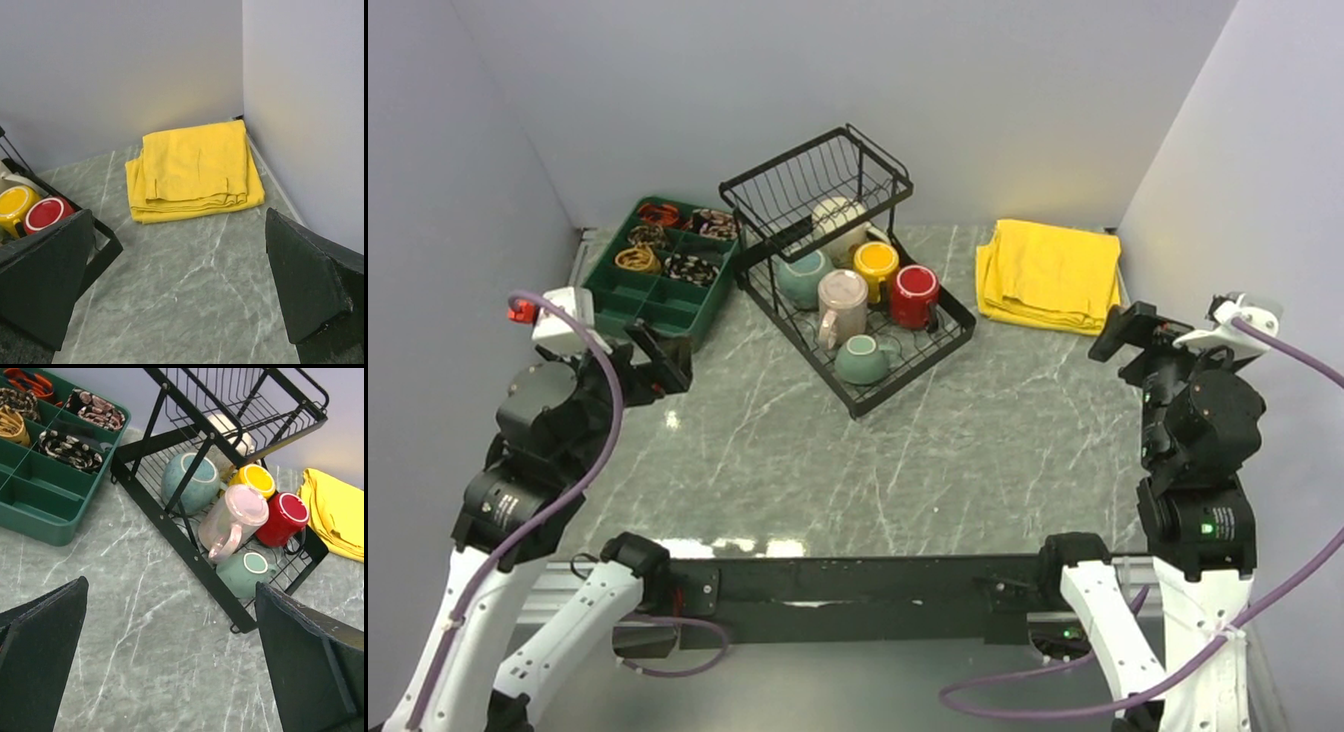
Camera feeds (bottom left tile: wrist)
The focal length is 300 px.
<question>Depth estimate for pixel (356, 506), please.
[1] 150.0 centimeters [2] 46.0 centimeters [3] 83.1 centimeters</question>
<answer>[3] 83.1 centimeters</answer>
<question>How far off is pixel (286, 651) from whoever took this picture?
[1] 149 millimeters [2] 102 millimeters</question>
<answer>[2] 102 millimeters</answer>
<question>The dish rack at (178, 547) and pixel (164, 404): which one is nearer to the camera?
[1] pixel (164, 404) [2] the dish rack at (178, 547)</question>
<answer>[2] the dish rack at (178, 547)</answer>
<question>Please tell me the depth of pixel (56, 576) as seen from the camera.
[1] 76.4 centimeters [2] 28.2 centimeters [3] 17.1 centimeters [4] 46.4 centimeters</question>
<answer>[4] 46.4 centimeters</answer>
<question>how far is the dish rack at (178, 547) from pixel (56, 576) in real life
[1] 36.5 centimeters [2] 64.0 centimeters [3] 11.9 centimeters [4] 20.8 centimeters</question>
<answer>[4] 20.8 centimeters</answer>
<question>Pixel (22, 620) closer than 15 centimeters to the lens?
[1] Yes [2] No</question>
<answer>[1] Yes</answer>
